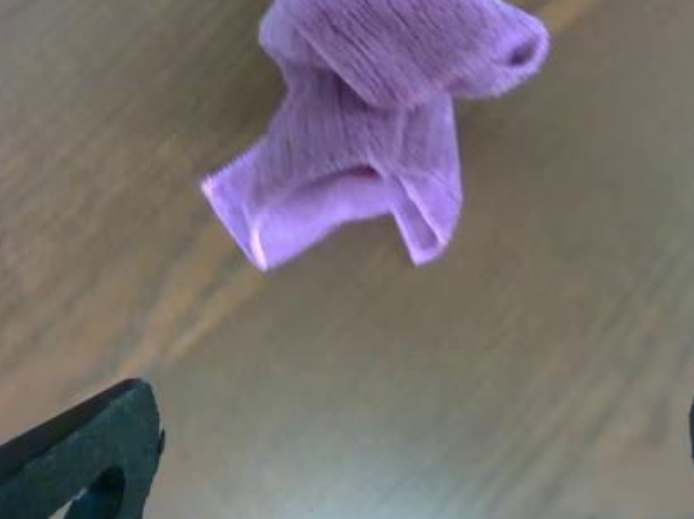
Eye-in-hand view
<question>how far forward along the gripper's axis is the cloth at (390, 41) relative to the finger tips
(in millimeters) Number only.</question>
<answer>134</answer>
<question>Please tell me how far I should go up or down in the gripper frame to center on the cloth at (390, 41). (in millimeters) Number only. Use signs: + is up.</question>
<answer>47</answer>
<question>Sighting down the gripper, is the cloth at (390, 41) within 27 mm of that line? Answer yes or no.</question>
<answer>No</answer>
